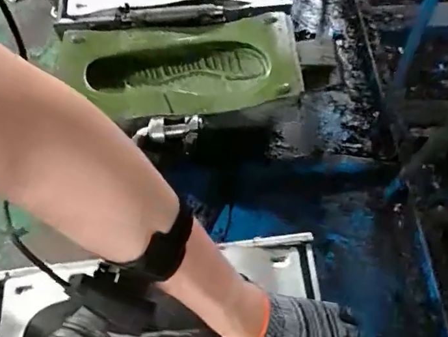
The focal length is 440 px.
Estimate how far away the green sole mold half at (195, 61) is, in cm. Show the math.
Edge pixels: (57, 76), (298, 56)
Real size ≈ 37.5 cm
Size in the image = √((298 − 57)² + (76 − 56)²) = 242 px
Distance = focal length × real size ÷ size in the image = 440 × 37.5 ÷ 242 = 68.2 cm
